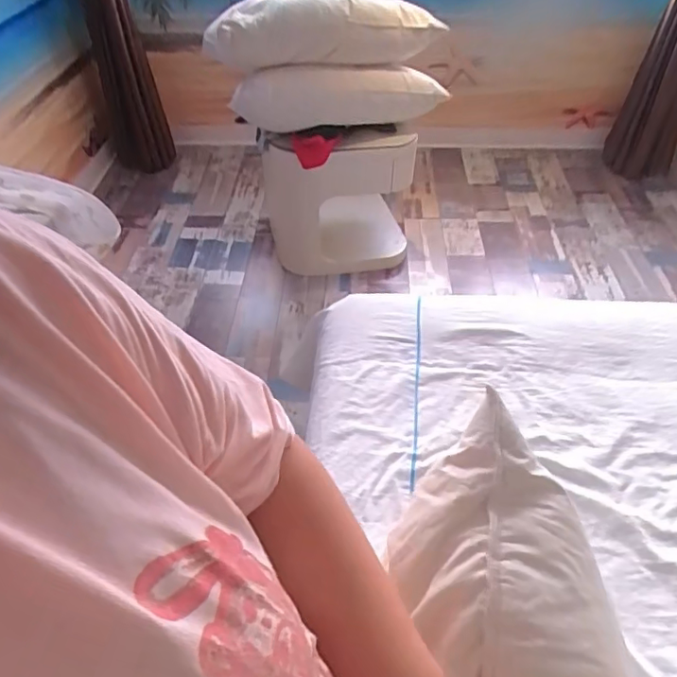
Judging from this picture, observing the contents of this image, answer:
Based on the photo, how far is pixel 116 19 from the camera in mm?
2225

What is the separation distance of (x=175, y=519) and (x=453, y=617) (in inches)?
9.44

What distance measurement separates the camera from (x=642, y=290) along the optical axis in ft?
7.437

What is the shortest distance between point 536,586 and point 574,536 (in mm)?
59

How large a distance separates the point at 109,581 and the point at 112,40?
257.7 centimetres

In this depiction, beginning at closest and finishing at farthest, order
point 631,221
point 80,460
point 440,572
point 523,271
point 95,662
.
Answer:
point 95,662 < point 80,460 < point 440,572 < point 523,271 < point 631,221

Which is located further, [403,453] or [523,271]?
[523,271]

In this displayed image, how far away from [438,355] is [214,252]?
137.3cm

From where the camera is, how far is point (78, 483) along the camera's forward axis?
8.25 inches

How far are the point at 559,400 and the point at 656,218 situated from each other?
1800mm

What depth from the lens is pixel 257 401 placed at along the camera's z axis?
0.382 meters

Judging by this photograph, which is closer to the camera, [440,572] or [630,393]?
[440,572]

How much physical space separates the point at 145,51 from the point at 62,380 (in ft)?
8.374

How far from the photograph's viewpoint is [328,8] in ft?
4.960

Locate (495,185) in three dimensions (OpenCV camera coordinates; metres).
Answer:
(0.757, -0.734, 2.645)

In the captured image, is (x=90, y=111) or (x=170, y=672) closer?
(x=170, y=672)

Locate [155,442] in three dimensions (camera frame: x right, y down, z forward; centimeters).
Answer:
(-8.3, 4.7, 25.1)

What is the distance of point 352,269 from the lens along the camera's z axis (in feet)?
6.843

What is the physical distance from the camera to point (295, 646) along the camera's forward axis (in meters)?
0.252

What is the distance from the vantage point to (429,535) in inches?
16.89

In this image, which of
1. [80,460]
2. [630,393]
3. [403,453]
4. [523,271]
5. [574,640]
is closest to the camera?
[80,460]

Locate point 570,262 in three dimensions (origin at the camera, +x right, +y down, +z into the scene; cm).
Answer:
(95.3, -31.3, 225.9)

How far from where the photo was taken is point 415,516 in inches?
17.44
